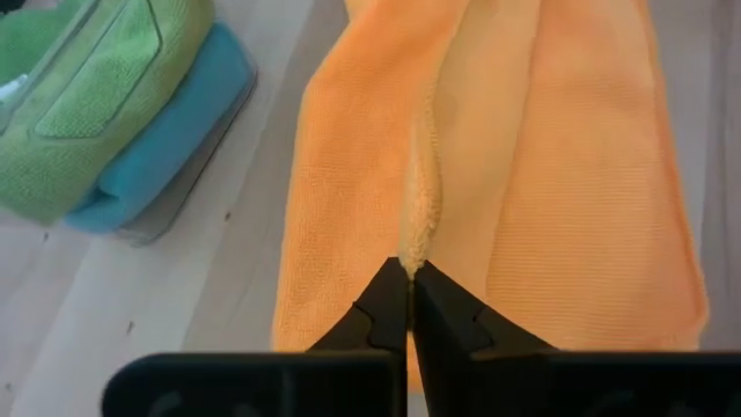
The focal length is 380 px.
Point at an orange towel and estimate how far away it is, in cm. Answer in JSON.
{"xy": [484, 166], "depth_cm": 17.7}
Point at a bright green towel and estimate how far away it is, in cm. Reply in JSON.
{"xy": [98, 87], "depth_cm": 17.0}
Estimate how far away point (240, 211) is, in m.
0.221
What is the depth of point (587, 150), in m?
0.178
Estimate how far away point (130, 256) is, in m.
0.229
